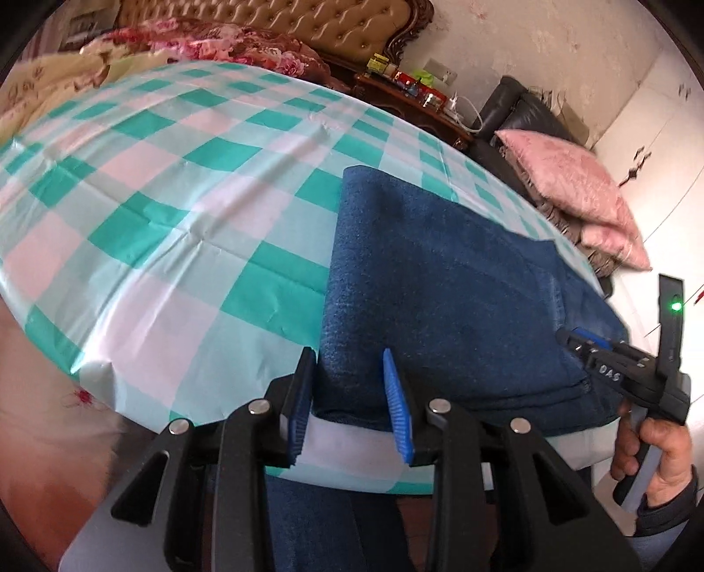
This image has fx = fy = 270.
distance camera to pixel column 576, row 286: 319 millimeters
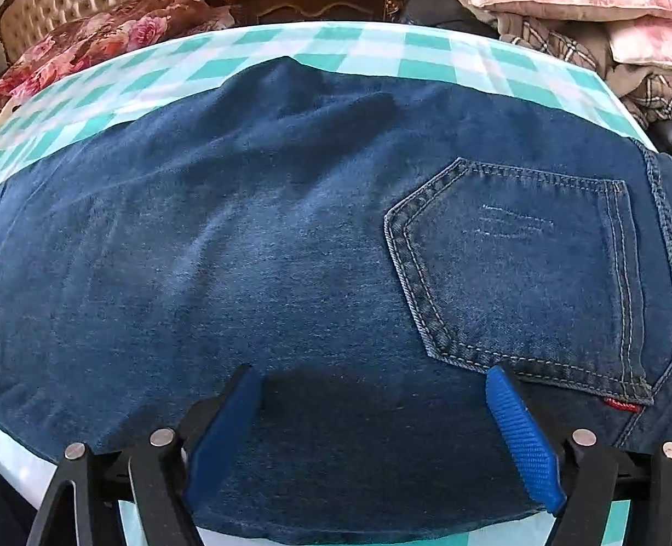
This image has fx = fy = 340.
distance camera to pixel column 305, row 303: 133 millimeters
